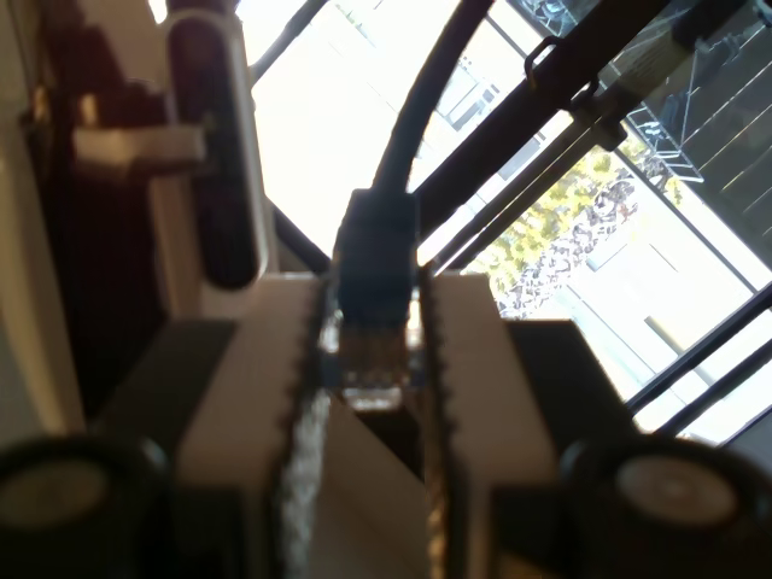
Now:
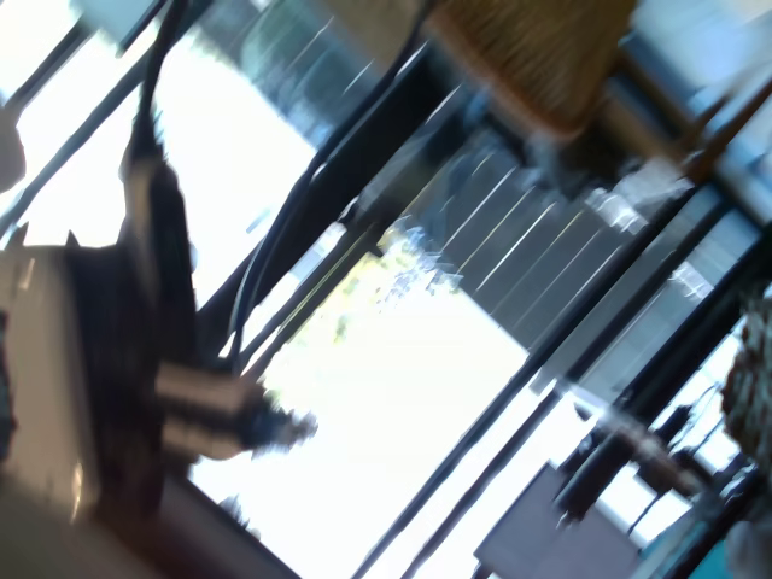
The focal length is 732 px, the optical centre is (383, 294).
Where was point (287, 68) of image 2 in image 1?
out of view
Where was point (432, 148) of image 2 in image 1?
[684, 28]
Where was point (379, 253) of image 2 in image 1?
[605, 149]
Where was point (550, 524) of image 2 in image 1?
out of view
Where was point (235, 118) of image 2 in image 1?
out of view
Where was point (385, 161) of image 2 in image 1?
[626, 41]
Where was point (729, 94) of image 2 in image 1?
out of view
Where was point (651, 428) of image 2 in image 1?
out of view
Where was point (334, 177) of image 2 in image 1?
[565, 60]
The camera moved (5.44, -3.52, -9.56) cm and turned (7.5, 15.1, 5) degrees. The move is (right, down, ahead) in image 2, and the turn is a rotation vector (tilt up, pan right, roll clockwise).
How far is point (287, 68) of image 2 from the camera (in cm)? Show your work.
In image 1: out of view, so can't triangulate
Estimated depth ≈ 267.6 cm
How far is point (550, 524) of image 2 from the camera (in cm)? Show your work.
In image 1: out of view, so can't triangulate
Estimated depth ≈ 240.3 cm
